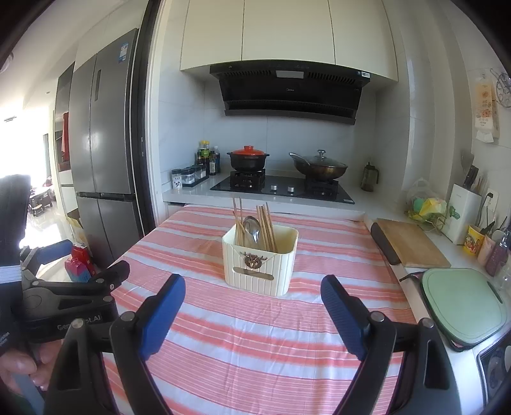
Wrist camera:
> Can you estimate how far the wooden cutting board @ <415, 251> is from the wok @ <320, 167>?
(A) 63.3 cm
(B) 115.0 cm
A
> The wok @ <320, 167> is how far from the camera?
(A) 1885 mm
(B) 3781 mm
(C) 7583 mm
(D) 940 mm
D
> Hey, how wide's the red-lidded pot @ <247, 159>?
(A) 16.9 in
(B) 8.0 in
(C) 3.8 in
B
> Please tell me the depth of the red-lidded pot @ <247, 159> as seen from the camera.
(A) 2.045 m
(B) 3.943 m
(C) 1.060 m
C
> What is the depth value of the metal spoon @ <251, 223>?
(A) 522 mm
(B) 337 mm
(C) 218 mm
A
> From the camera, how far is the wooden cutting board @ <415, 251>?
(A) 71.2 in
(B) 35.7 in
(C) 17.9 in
C
